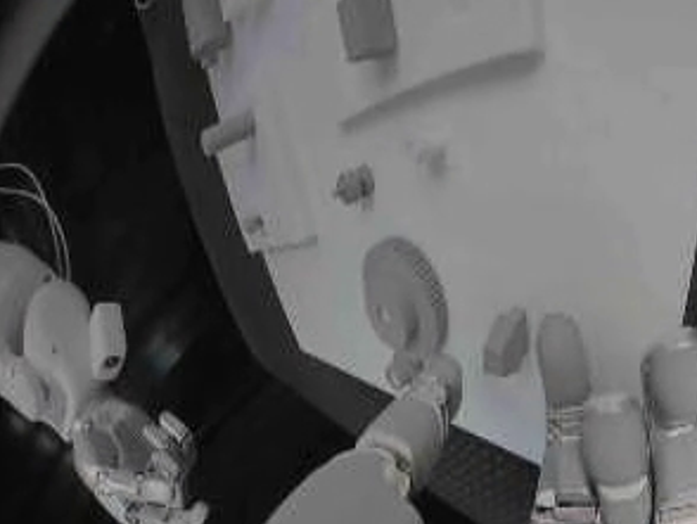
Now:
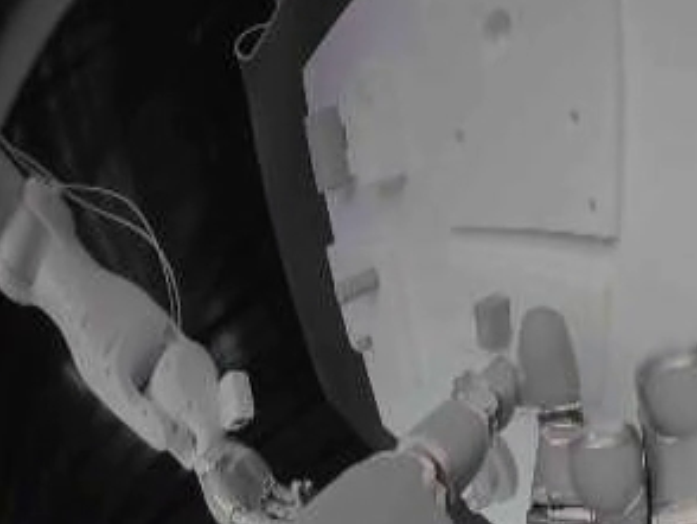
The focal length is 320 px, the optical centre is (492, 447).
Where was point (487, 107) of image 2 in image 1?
out of view
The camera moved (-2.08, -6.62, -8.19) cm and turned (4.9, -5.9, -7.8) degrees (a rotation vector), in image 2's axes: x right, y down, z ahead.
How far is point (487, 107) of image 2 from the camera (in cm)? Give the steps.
Same point in image 1: out of view, so can't triangulate
Depth by eye ≈ 12.1 cm
